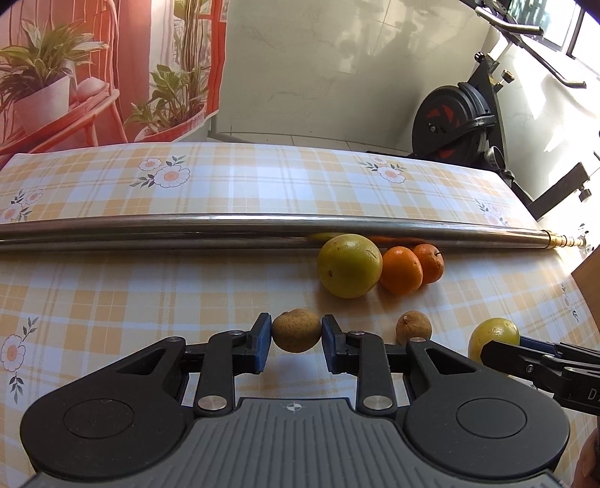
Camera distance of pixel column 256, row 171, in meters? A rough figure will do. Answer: Around 0.30 meters.
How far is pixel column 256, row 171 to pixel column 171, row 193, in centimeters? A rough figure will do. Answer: Around 10 centimeters.
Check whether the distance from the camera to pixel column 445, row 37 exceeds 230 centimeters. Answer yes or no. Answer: No.
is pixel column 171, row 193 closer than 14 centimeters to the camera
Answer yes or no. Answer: No.
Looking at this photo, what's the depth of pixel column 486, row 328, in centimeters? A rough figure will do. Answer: Around 16 centimeters.
